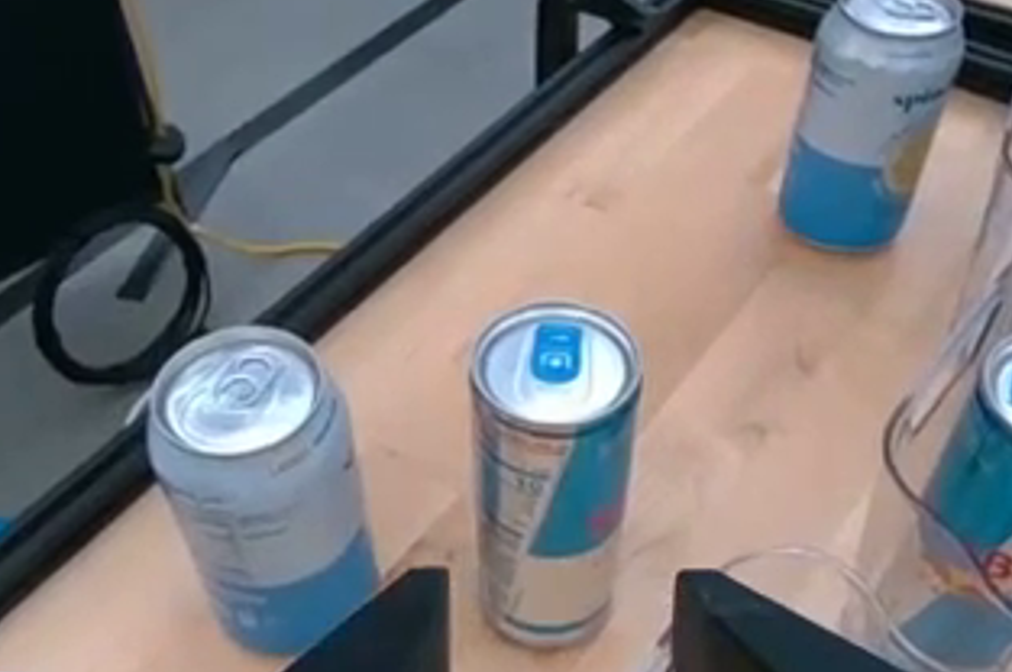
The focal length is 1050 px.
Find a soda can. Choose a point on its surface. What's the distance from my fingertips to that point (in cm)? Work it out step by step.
Where the fingertips would meet: pixel (581, 619), depth ≈ 11.0 cm
Soda can: pixel (557, 357), depth ≈ 31.8 cm
Ahead = object depth - fingertip depth = 31.8 - 11.0 = 20.8 cm
Right of the fingertips ≈ 1.2 cm
Down from the fingertips ≈ -4.3 cm
Straight-line distance = √(ahead² + right² + down²) = √(20.8² + 1.2² + (-4.3)²) = 21.3 cm
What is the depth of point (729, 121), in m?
0.625
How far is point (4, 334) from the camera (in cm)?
174.5
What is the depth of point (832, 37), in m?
0.475
